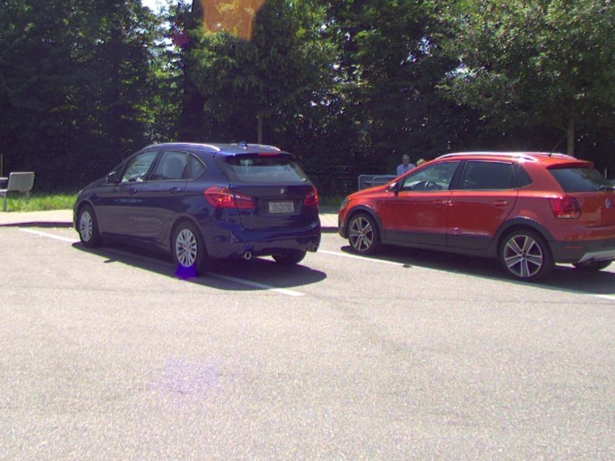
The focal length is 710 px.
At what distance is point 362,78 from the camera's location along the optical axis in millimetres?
26563

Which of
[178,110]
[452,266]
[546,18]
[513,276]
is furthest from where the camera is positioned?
[178,110]

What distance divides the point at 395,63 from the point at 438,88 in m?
2.08

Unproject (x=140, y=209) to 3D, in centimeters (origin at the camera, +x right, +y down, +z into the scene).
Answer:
(-222, -25, 925)

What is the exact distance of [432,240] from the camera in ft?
32.5

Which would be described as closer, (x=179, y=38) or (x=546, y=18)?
(x=546, y=18)

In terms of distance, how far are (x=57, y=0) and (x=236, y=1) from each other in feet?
40.1

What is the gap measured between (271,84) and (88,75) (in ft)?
39.7

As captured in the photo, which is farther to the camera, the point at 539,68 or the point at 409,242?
the point at 539,68

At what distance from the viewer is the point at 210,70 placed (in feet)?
58.2

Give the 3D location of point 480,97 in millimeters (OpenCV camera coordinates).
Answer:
(4619, -3499, 20104)

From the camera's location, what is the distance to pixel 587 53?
16797 mm

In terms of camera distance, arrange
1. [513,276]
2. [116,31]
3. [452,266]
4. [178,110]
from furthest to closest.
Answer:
[178,110] > [116,31] > [452,266] > [513,276]

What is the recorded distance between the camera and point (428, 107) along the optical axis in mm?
24624

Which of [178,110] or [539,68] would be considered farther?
[178,110]

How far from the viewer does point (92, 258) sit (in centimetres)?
925

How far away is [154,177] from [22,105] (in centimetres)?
1774

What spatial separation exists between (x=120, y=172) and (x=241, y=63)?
335 inches

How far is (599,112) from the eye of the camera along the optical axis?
23.0 meters

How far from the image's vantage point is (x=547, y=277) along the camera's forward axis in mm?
9034

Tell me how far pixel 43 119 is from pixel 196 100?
235 inches

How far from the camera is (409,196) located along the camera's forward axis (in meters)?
10.1

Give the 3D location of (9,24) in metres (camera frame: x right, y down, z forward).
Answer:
(-10.94, -7.25, 24.19)
